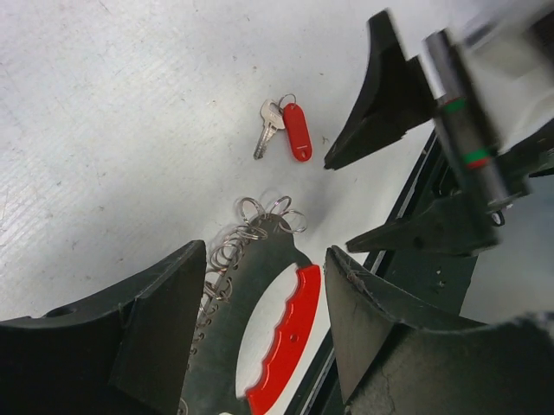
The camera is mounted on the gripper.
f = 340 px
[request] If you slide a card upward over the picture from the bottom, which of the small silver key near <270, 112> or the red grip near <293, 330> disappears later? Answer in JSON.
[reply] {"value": "the small silver key"}
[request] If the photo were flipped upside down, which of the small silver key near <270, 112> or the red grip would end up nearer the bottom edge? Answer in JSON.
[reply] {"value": "the small silver key"}
